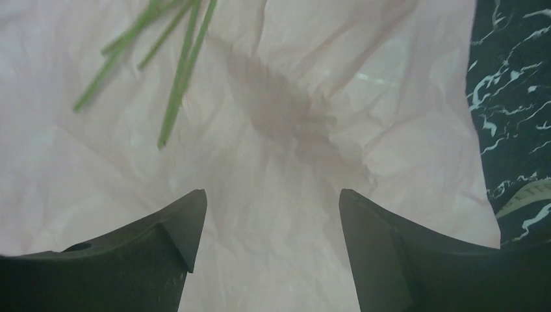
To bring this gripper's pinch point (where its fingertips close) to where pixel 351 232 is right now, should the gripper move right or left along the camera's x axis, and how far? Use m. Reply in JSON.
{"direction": "right", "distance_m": 0.036}

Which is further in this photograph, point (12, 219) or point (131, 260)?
point (12, 219)

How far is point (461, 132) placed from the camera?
0.888ft

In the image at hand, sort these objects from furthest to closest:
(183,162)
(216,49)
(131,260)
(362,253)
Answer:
1. (183,162)
2. (216,49)
3. (362,253)
4. (131,260)

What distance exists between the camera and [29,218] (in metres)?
0.309

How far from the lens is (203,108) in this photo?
0.281m

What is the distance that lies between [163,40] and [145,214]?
183 millimetres

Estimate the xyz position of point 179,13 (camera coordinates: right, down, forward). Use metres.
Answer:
(-0.090, -0.135, 0.261)

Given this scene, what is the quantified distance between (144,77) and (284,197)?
18.6 cm

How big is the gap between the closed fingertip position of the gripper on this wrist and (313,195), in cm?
15.2

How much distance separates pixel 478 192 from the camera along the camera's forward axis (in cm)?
28.1

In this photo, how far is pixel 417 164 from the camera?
0.920 ft

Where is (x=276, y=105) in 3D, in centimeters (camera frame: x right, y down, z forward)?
(0.0, -5.2, 27.7)

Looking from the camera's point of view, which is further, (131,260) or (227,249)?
(227,249)

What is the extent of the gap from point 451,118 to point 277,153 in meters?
0.172

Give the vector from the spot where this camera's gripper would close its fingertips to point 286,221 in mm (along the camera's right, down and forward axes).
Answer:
(13, 48, 149)

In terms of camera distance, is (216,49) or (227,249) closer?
(216,49)

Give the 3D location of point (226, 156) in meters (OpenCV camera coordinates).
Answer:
(-0.051, -0.003, 0.290)

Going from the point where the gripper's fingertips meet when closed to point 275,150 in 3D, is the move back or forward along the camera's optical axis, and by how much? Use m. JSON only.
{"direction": "forward", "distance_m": 0.137}

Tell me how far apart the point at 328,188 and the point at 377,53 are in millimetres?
137

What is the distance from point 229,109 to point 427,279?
0.800 ft

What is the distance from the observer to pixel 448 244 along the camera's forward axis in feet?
0.240

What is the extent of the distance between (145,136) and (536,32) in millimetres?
381

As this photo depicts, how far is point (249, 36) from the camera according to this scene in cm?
25.6

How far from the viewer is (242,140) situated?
286mm

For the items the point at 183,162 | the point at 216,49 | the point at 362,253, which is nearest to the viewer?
the point at 362,253

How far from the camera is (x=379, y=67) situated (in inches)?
10.26
